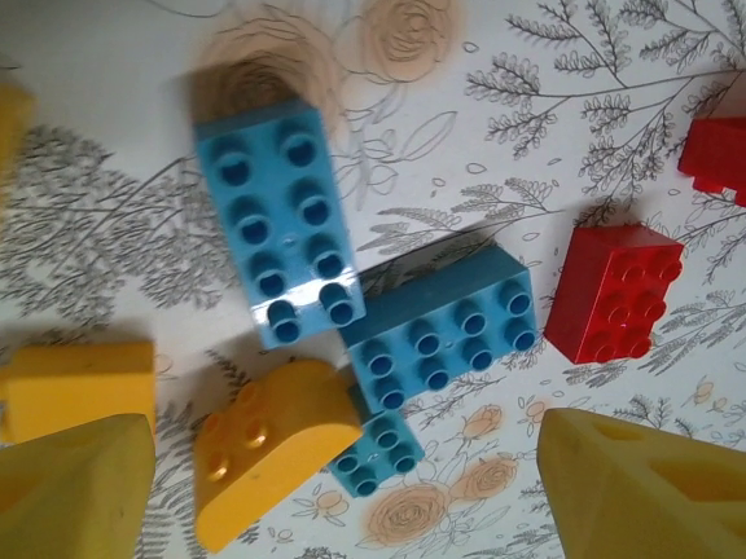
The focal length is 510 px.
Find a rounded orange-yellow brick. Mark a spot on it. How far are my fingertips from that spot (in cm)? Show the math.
Where the fingertips would meet: at (345, 433), depth ≈ 9.4 cm
Rounded orange-yellow brick: at (272, 448), depth ≈ 14.8 cm
Ahead = object depth - fingertip depth = 14.8 - 9.4 = 5.4 cm
Right of the fingertips ≈ -2.0 cm
Down from the fingertips ≈ 2.4 cm
Total distance = √(ahead² + right² + down²) = √(5.4² + (-2.0)² + 2.4²) = 6.2 cm
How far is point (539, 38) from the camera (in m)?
0.148
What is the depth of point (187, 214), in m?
0.143
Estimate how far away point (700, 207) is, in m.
0.196
